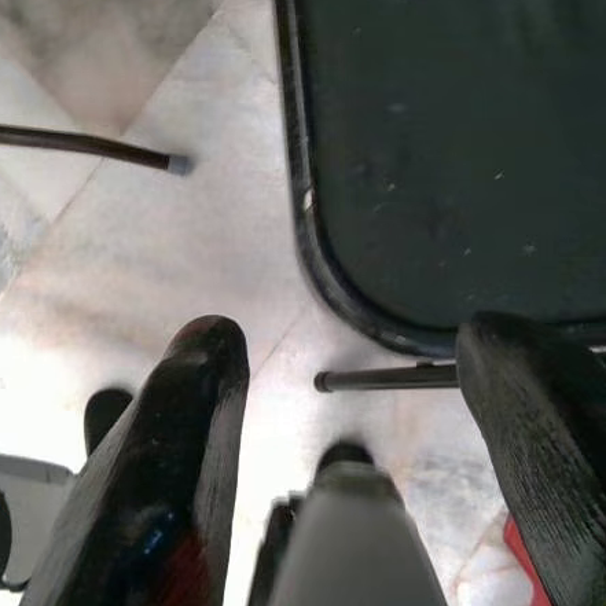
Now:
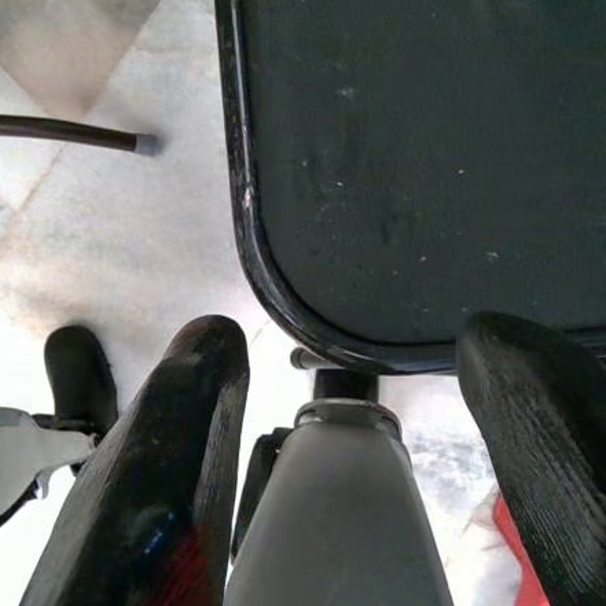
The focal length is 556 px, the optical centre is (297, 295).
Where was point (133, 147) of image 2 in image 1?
[166, 167]
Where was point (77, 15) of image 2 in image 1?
[119, 46]
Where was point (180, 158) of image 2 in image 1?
[209, 179]
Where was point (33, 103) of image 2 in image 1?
[73, 123]
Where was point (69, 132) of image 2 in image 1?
[108, 149]
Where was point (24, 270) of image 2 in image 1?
[53, 278]
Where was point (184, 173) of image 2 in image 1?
[212, 193]
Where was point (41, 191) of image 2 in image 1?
[76, 205]
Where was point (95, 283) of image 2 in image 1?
[122, 294]
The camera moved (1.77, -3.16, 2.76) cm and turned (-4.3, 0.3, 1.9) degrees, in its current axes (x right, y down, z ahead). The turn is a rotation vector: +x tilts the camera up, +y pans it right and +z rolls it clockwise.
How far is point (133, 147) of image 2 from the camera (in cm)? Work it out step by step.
Match in image 1: (166, 167)
Lens distortion: small
Without the rotation = (166, 167) rotated by (4.3, -0.3, -1.9) degrees = (155, 127)
Shift in x = 155 - 133 = 22 px
Pixels from centre = 155 - 297 = -142 px
Depth = (focal length · move right - pixels from centre · move ahead) / shift = (556 · 1.77 - (-142) · 2.76) / 22 = (984.12 - (-391.92)) / 22 = 1376.04 / 22 = 62.5 cm
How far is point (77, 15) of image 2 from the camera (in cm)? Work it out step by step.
Match in image 1: (119, 46)
Lens distortion: small
Without the rotation = (119, 46) rotated by (4.3, -0.3, -1.9) degrees = (100, 0)
Shift in x = 100 - 77 = 23 px
Pixels from centre = 100 - 297 = -197 px
Depth = (focal length · move right - pixels from centre · move ahead) / shift = (556 · 1.77 - (-197) · 2.76) / 23 = (984.12 - (-543.72)) / 23 = 1527.84 / 23 = 66.4 cm
